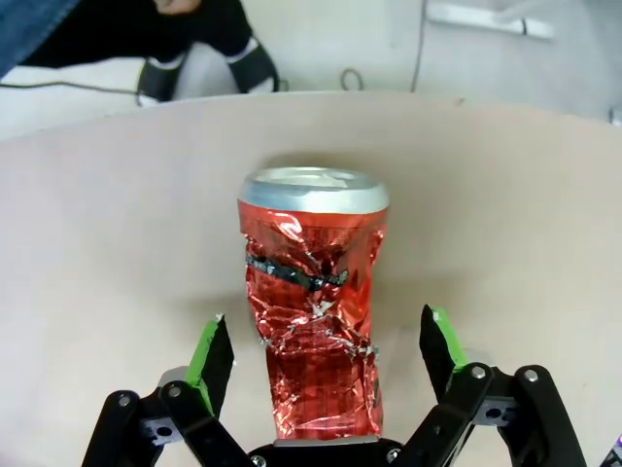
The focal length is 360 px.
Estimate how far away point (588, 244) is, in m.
0.152
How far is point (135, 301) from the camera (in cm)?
15.5
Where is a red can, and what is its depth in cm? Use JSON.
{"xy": [313, 310], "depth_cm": 11.6}
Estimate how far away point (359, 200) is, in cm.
11.0
